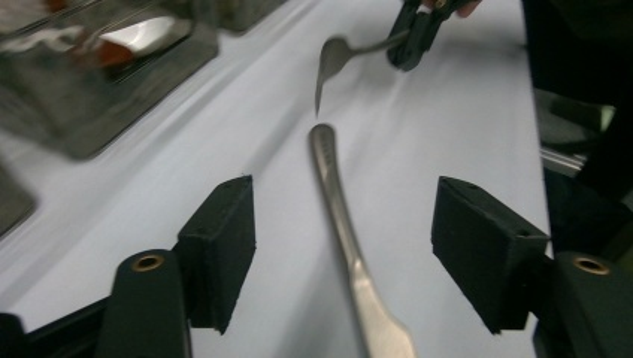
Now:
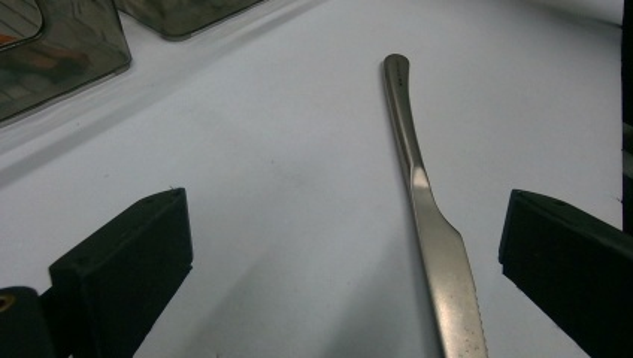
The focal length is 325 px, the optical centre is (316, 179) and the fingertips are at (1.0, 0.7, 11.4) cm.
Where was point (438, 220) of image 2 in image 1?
[380, 318]
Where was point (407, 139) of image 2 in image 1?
[343, 232]
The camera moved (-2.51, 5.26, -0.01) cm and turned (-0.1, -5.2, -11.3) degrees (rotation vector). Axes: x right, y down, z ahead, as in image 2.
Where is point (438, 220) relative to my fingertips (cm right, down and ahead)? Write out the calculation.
Match in image 1: (380, 318)
Lens distortion: small
With the camera's turn undone = (380, 318) rotated by (0.1, 5.2, 11.3) degrees = (382, 333)
Shift in y = 333 - 220 = 113 px
Pixels from centre = 333 - 179 = 154 px
Depth = (focal length * move down - pixels from centre * move ahead) / shift = (325 * 5.26 - 154 * (-0.01)) / 113 = (1709.5 - (-1.54)) / 113 = 1711.04 / 113 = 15.1 cm
Right of the camera = (x - centre x) * depth / focal length = (438 - 316) * 15.1 / 325 = 5.7 cm
Down from the camera = (y - centre y) * depth / focal length = (220 - 179) * 15.1 / 325 = 1.9 cm
From the fingertips = (right, down, depth) - fingertips = (5.7, 1.9, 15.1) - (1.0, 0.7, 11.4) = (4.7, 1.2, 3.7) cm
Between the fingers? no
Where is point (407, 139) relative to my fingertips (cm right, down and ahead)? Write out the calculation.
Match in image 1: (343, 232)
Lens distortion: small
With the camera's turn undone = (343, 232) rotated by (0.1, 5.2, 11.3) degrees = (362, 239)
Shift in y = 239 - 139 = 100 px
Pixels from centre = 239 - 179 = 60 px
Depth = (focal length * move down - pixels from centre * move ahead) / shift = (325 * 5.26 - 60 * (-0.01)) / 100 = (1709.5 - (-0.6)) / 100 = 1710.1 / 100 = 17.1 cm
Right of the camera = (x - centre x) * depth / focal length = (407 - 316) * 17.1 / 325 = 4.8 cm
Down from the camera = (y - centre y) * depth / focal length = (139 - 179) * 17.1 / 325 = -2.1 cm
From the fingertips = (right, down, depth) - fingertips = (4.8, -2.1, 17.1) - (1.0, 0.7, 11.4) = (3.8, -2.8, 5.7) cm
Between the fingers? no
